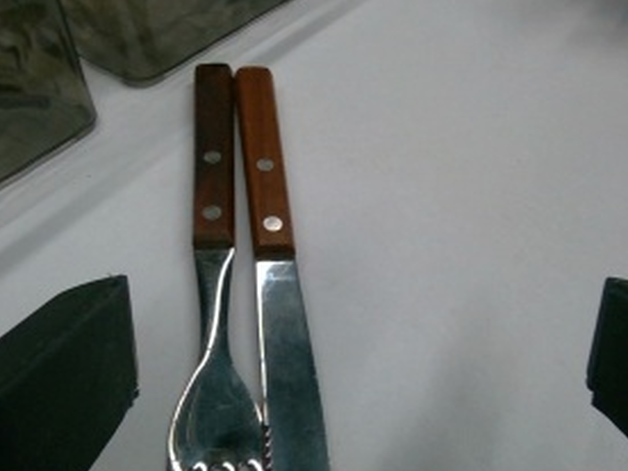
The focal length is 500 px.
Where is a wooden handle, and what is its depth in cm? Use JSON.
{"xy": [274, 242], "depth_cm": 15.4}
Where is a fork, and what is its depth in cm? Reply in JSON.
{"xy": [217, 435], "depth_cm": 12.4}
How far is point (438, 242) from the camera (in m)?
0.17
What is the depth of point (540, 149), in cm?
20.6
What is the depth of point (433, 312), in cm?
15.3
